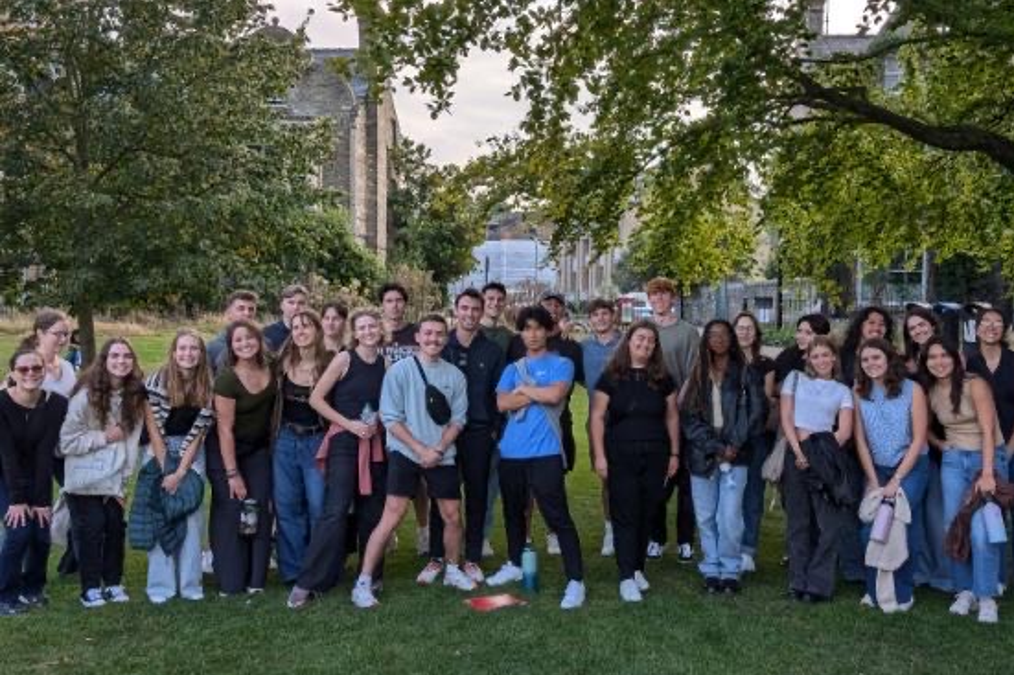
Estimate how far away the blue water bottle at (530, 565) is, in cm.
759.4
